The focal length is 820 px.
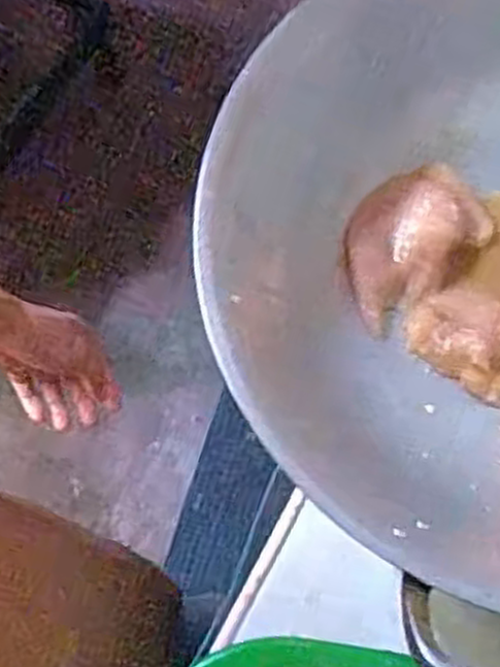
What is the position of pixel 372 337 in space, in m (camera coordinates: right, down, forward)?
(0.084, 0.004, 0.553)

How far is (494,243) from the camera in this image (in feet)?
1.845

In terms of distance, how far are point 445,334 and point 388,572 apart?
0.163m

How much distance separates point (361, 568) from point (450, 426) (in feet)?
0.366

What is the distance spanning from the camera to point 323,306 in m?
0.538

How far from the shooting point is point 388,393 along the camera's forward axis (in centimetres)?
51.6

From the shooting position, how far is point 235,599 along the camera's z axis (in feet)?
1.712

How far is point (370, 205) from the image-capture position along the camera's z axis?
56.7 cm

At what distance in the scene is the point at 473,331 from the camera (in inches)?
21.02

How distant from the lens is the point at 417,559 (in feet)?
1.328

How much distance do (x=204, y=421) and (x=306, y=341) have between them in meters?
0.944

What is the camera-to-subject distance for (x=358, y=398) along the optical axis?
0.501 m

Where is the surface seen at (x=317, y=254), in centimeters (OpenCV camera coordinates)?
(4.6, -5.0, 55.1)

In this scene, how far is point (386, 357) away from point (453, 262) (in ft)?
0.283

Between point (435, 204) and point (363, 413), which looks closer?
point (363, 413)

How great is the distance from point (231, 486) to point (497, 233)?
0.828ft

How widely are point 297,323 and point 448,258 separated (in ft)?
0.417

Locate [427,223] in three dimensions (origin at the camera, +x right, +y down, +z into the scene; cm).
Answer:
(12.3, -7.4, 56.6)

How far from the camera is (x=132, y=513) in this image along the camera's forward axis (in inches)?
55.33
